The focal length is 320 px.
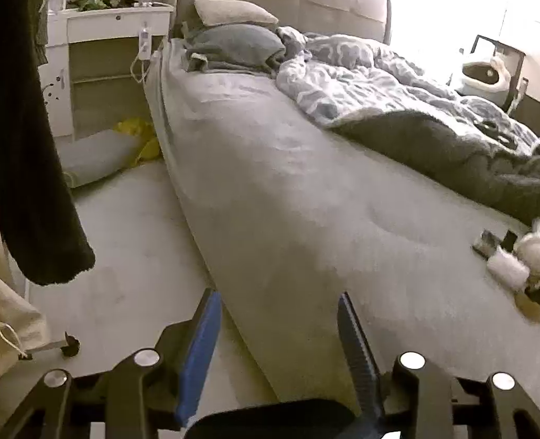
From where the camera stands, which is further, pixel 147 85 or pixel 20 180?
pixel 147 85

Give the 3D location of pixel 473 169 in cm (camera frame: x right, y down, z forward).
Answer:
(37.6, -9.1, 50.6)

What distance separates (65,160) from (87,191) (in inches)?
6.00

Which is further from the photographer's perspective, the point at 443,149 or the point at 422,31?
the point at 422,31

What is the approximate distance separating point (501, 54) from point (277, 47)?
1.828 meters

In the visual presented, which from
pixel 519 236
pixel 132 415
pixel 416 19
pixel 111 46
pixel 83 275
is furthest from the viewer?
pixel 416 19

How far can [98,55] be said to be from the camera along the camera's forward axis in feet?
4.148

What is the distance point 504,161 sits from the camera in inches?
21.37

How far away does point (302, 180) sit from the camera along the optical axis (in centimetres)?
49.9

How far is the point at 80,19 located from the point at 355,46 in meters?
1.299

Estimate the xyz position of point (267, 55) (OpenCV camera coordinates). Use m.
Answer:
(-0.014, -0.614, 1.099)

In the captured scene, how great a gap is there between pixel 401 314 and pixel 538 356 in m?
0.181

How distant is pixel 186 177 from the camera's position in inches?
34.32

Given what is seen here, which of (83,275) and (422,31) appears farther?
(422,31)

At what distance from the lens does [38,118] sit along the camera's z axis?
0.312 metres

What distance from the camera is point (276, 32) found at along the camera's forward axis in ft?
4.293

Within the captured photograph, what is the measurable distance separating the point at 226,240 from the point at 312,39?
1.271 metres

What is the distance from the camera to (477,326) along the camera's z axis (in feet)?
0.920

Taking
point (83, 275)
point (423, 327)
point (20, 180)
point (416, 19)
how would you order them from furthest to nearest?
point (416, 19), point (83, 275), point (20, 180), point (423, 327)

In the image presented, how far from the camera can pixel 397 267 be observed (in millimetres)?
354

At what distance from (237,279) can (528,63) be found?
240.4 centimetres

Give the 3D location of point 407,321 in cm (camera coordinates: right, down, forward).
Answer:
(14.2, 10.6, 30.1)

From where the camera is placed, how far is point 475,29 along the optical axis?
180.3cm
